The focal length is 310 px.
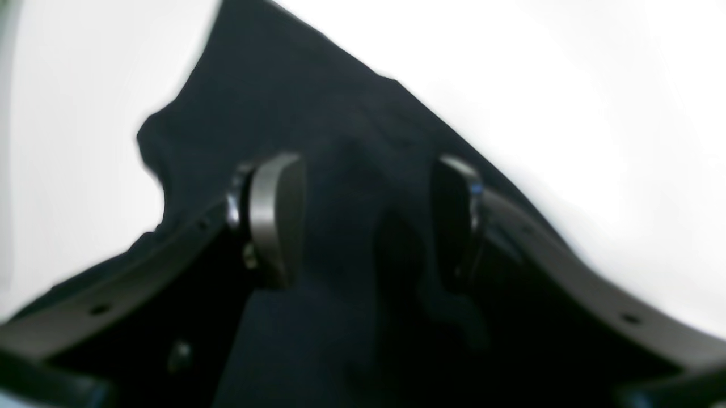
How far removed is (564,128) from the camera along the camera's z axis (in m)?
0.19

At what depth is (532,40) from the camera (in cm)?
20.2

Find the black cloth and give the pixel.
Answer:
(273, 101)

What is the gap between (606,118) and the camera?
186mm

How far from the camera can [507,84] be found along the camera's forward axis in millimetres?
205

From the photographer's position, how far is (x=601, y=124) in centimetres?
18.7
